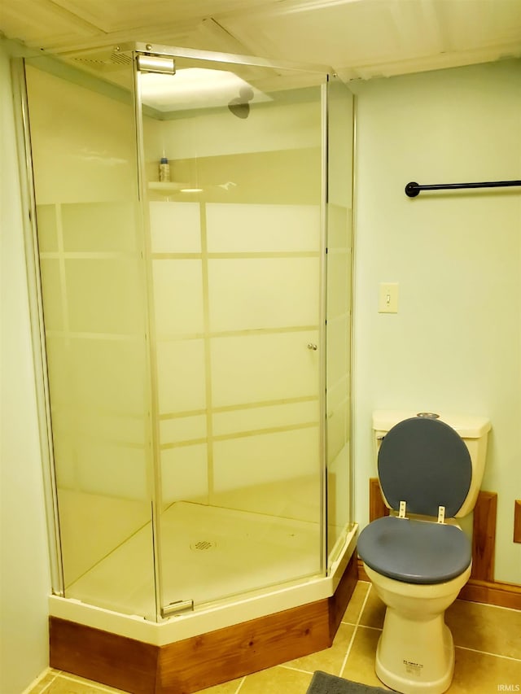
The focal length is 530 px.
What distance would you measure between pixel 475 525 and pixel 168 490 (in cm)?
125

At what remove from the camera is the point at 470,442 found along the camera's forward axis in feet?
6.58

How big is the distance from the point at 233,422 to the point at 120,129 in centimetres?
121

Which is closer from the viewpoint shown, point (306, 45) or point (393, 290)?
point (306, 45)

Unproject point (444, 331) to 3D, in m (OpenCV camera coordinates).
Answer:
(0.74, -0.06, 2.15)

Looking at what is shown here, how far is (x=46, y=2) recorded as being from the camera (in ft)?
4.72

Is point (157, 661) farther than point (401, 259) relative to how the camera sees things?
No

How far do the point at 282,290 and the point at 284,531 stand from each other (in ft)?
3.25

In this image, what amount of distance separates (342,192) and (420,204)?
33 cm

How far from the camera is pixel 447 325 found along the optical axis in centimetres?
214

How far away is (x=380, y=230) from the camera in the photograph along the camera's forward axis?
7.21 feet

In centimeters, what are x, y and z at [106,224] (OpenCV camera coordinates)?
(-53, -42, 182)

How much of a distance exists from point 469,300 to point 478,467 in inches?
25.3

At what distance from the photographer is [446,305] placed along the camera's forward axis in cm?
213

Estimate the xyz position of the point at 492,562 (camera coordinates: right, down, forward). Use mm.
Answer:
(947, 882, 2186)

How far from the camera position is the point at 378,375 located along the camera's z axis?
7.45 feet

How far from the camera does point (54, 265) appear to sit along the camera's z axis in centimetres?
181

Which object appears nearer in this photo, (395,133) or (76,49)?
(76,49)

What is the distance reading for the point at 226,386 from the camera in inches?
88.2

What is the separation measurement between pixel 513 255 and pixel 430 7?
0.93 metres

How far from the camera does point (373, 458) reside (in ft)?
7.61
